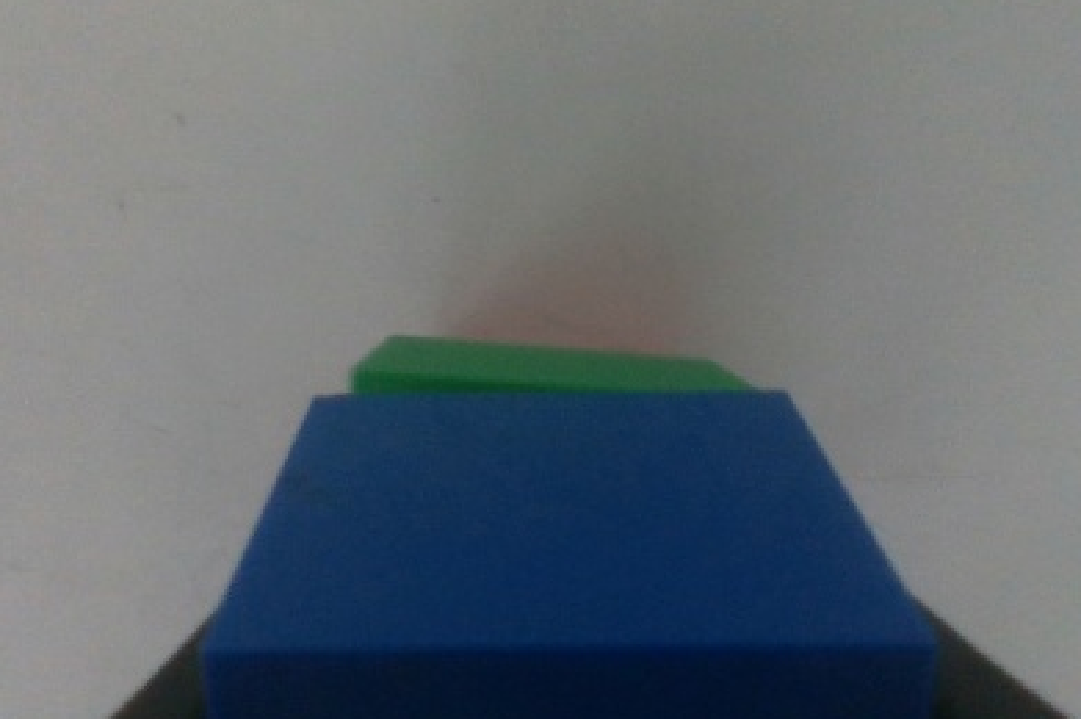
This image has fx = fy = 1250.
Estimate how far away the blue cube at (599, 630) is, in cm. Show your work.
Real size ~ 5.9 cm
Opposite edges: (208, 630), (930, 630)
Apparent size = 930 - 208 = 722 px
Distance from the camera = focal length * real size / apparent size = 1250 * 5.9 / 722 = 10.2 cm
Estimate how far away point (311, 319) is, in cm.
24.5
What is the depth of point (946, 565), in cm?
25.7
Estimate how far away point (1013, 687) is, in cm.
9.6
